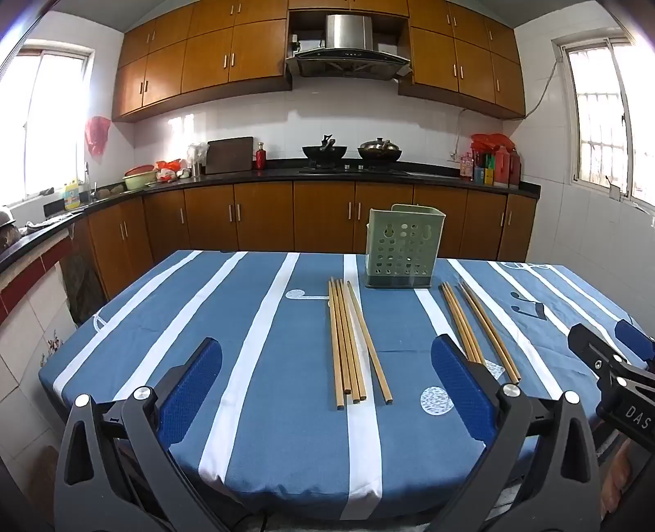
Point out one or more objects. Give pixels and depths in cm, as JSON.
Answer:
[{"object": "green perforated utensil holder", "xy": [402, 246], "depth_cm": 42.2}, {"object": "kitchen counter", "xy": [287, 176], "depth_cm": 145.5}]

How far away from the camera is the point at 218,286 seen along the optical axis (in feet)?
1.459

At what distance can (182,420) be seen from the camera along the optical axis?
6.6cm

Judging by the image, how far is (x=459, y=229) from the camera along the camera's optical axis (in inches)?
62.91

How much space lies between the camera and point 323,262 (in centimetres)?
56.0

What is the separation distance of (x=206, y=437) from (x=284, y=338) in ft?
0.559

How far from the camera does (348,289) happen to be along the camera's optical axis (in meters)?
0.448

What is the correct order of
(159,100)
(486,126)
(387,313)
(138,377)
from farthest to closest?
(486,126) → (159,100) → (387,313) → (138,377)

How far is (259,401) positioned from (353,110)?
2112 millimetres

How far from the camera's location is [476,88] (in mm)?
1343

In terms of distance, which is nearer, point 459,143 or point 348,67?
point 348,67

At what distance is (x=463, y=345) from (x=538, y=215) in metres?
2.023

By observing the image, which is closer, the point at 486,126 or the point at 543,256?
the point at 543,256

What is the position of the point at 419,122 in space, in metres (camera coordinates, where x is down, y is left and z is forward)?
(-1.217, -0.789, 1.806)

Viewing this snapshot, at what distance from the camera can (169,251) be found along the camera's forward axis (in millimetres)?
1617

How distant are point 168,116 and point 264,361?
2502 mm

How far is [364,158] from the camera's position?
5.508 feet

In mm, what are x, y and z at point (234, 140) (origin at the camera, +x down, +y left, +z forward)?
(-1029, 759, 1801)
